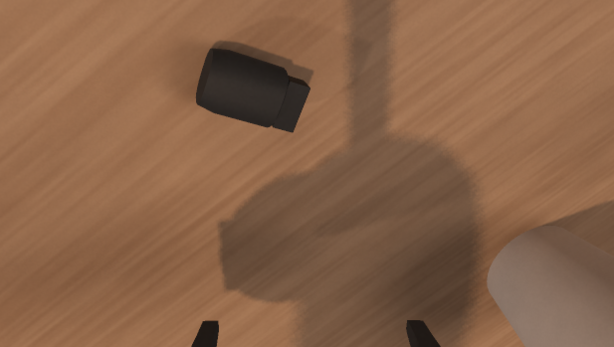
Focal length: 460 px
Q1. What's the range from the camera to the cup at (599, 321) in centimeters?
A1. 18.8

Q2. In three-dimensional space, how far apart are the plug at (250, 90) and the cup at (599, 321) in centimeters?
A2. 16.2

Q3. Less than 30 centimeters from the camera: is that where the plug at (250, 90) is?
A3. yes

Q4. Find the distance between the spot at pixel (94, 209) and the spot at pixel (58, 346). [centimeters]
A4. 7.2

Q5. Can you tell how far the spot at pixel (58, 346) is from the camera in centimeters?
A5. 19.9

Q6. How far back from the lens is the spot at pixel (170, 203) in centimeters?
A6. 18.1

